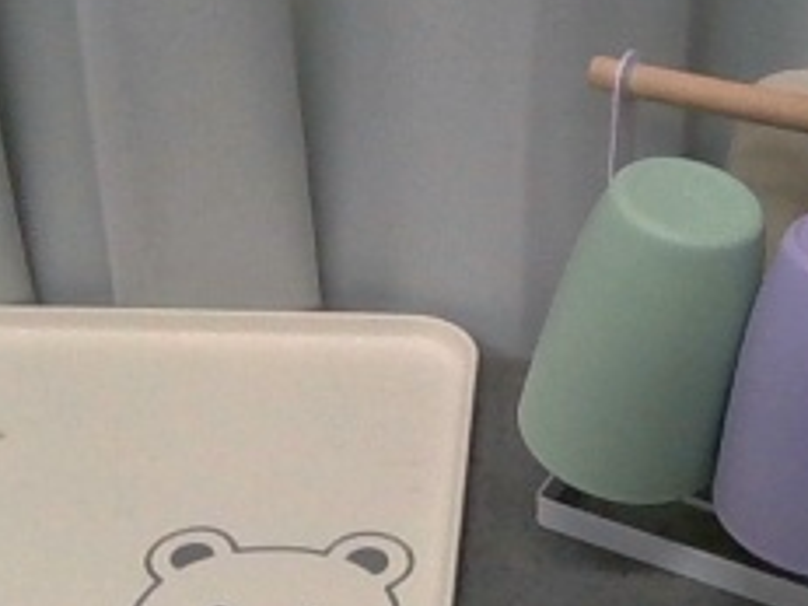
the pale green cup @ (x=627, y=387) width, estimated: 6.9 centimetres
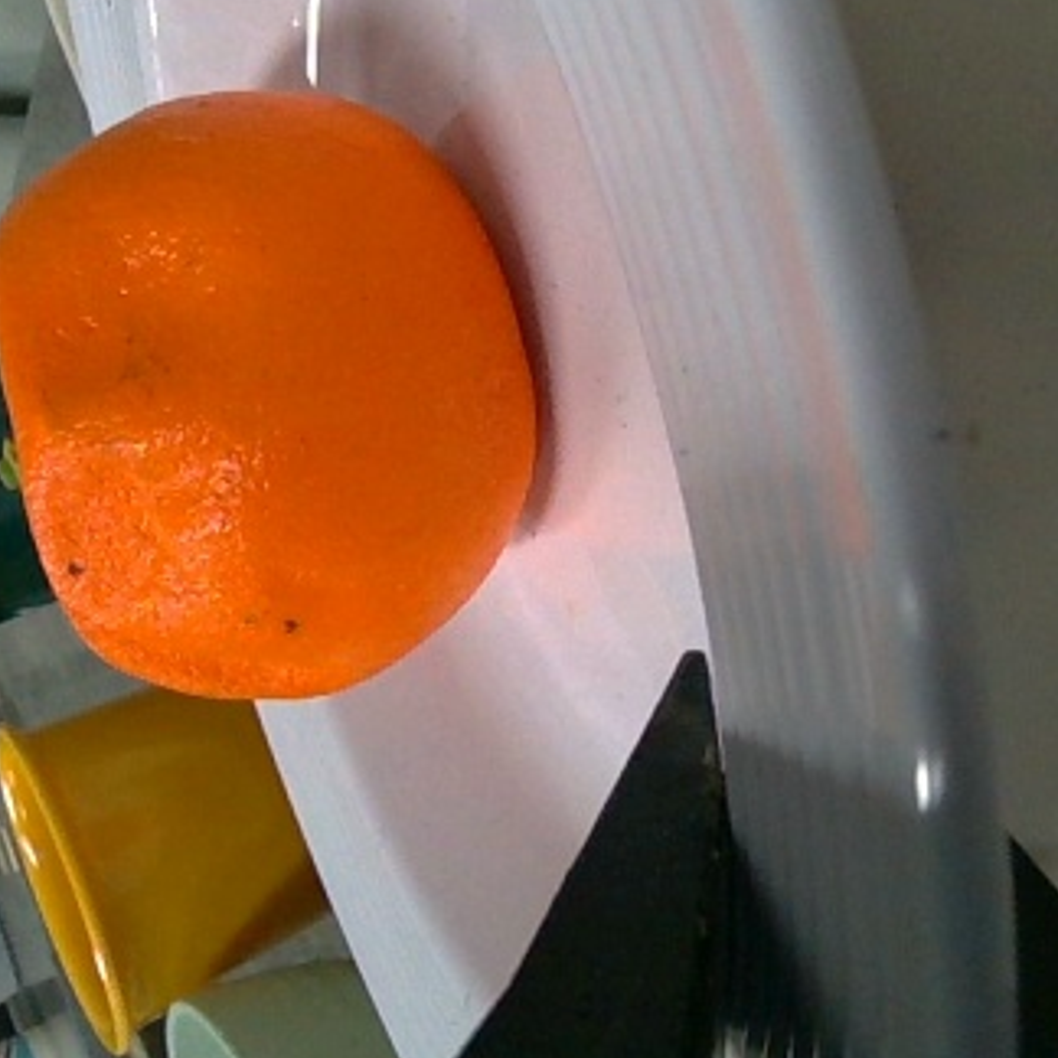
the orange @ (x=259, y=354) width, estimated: 5.2 centimetres
